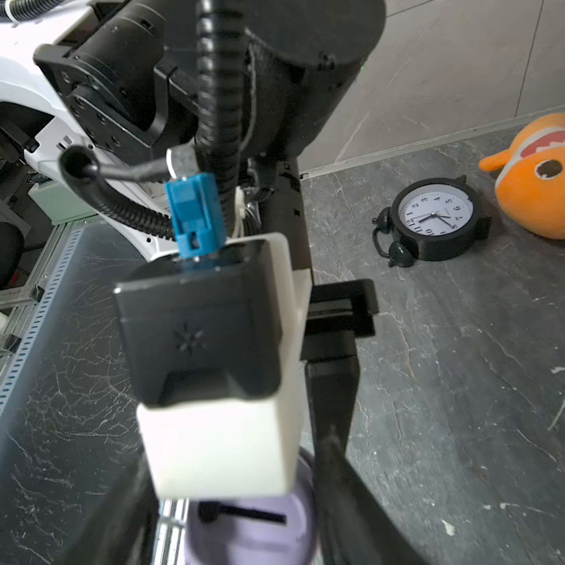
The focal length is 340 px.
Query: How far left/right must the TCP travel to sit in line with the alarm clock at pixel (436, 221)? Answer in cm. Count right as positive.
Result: 25.1
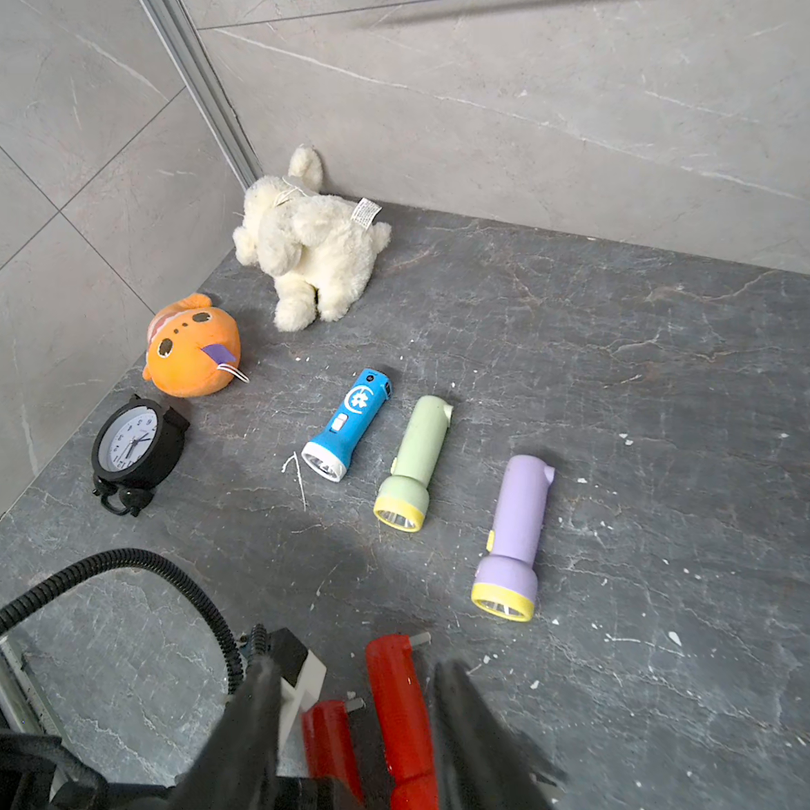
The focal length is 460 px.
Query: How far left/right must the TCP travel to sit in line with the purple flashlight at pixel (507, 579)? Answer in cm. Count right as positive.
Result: 10.6
